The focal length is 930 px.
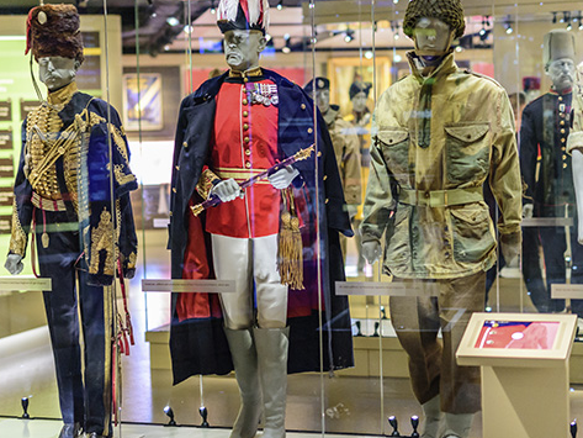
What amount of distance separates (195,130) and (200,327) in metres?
0.79

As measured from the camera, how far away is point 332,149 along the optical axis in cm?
360

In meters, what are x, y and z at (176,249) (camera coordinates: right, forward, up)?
(-0.46, 3.71, -0.12)

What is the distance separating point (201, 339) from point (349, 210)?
807 millimetres

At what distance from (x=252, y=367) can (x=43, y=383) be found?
0.98 meters

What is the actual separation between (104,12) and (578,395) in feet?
7.69

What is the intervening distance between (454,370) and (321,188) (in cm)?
85

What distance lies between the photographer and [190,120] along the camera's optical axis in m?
3.67

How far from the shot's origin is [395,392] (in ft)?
11.7

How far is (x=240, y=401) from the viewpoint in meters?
3.76

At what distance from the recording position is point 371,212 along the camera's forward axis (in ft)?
11.3

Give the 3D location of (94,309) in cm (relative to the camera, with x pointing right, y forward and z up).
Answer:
(-81, 382, -37)

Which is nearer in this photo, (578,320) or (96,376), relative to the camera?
(578,320)

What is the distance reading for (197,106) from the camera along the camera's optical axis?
3.67 meters

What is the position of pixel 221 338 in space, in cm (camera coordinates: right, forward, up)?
(-28, 375, -48)

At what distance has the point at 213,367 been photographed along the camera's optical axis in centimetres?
378

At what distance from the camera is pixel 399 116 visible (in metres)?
3.38

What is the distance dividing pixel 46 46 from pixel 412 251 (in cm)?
171

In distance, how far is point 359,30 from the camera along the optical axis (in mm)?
3521
